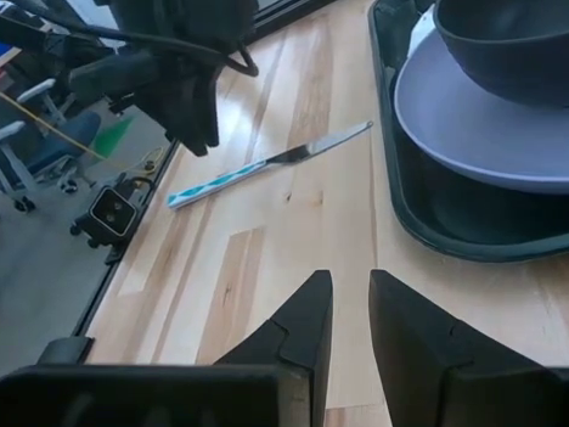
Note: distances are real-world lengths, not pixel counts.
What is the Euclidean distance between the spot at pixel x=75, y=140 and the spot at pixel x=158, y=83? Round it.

about 2.60 m

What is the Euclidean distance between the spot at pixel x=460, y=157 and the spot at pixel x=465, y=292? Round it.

about 0.09 m

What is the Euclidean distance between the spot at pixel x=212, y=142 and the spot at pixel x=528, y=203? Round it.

about 0.26 m

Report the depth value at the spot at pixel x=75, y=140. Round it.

about 2.58 m

